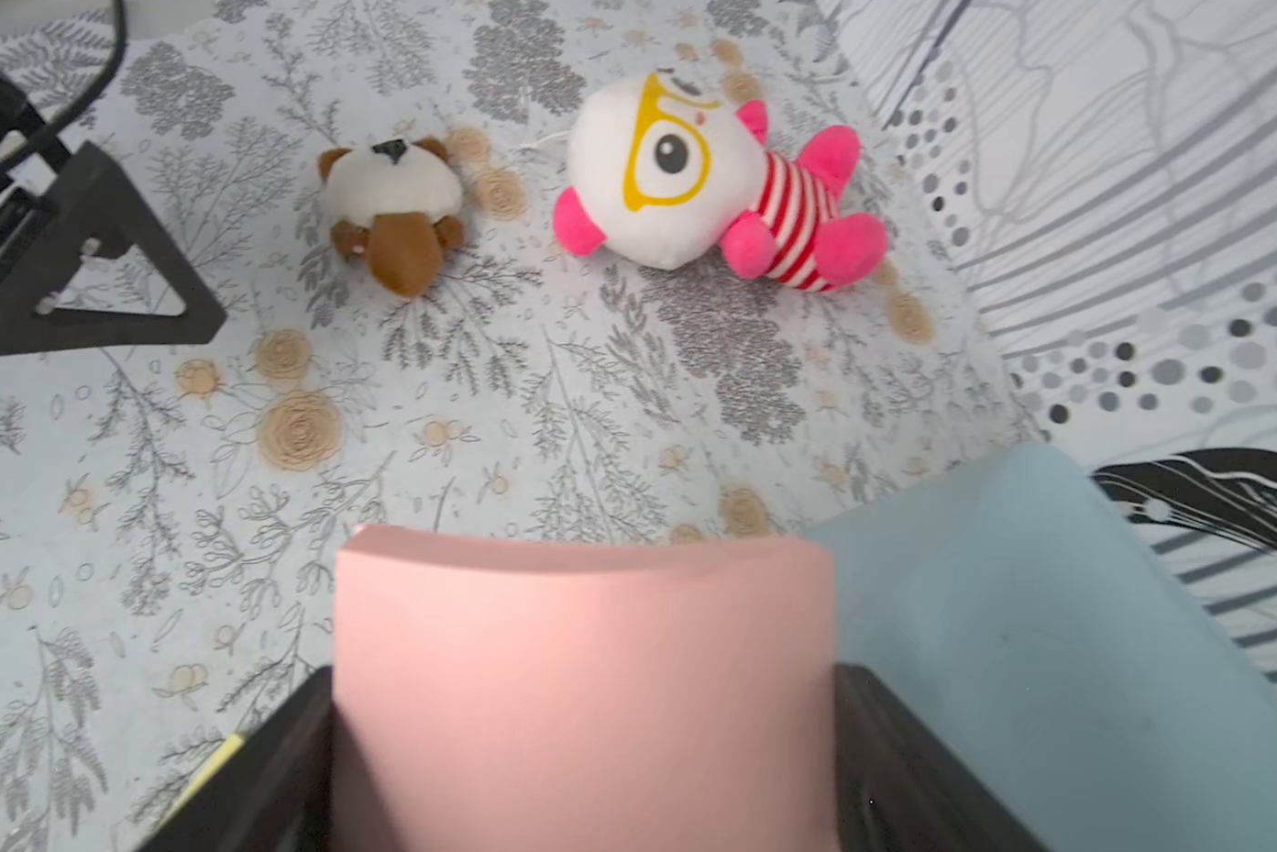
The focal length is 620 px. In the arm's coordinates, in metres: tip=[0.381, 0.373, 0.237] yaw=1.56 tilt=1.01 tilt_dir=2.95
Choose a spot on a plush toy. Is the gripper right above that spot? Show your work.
Plush toy: at (682, 185)
Going straight down, the gripper lands at: (453, 718)
Gap right in the image ≈ 0.089 m
Gap up in the image ≈ 0.245 m
Image right, in the arm's axes = (cos(yaw), sin(yaw)) = (cos(1.56), sin(1.56)) = (0.011, 1.000)
Image up, in the arm's axes = (-sin(yaw), cos(yaw)) = (-1.000, 0.011)
Move = gap right × image right + gap up × image up = 0.089 × (0.011, 1.000) + 0.245 × (-1.000, 0.011) = (-0.244, 0.092) m
New position = tip + move = (0.381, 0.373) + (-0.244, 0.092) = (0.137, 0.465) m
Length of the move = √((-0.244)² + 0.092²) = 0.261 m
Lined up (within 0.02 m)? 0.261 ≥ 0.02, so no
